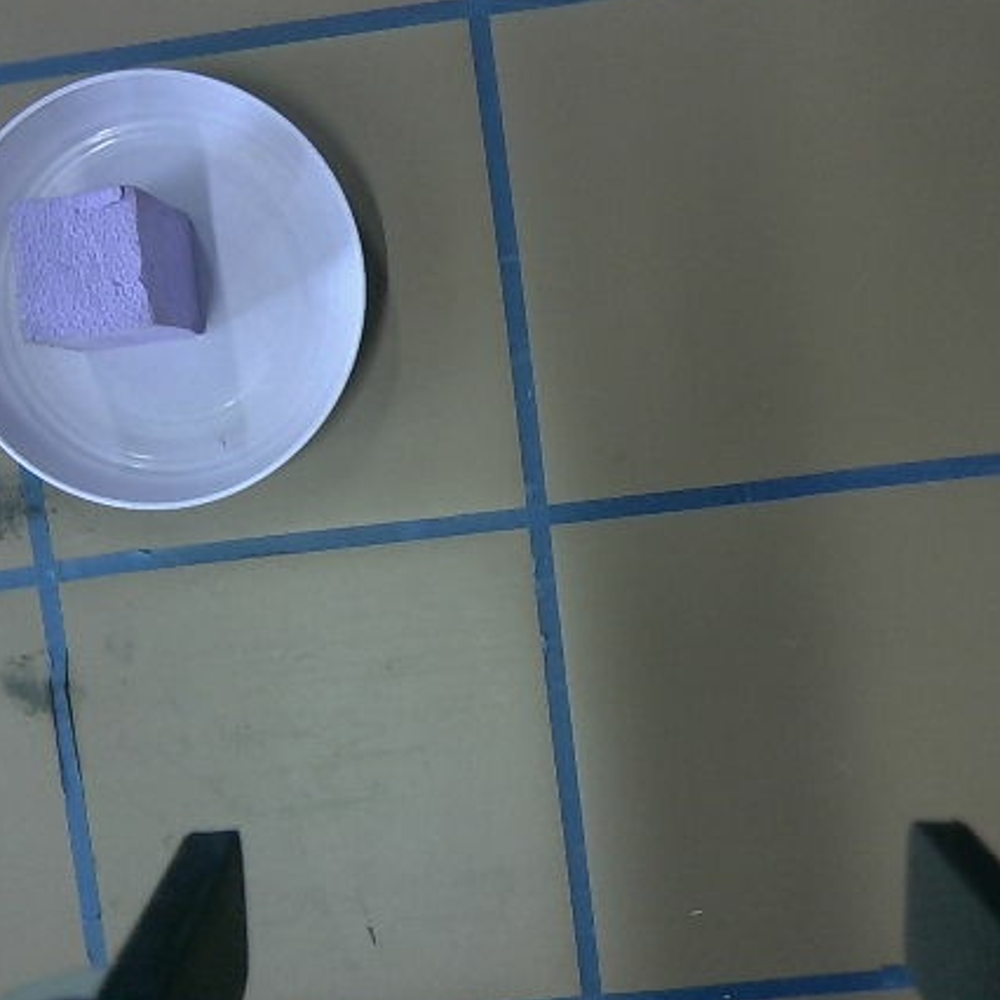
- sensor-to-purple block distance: 45 centimetres
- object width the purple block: 8 centimetres
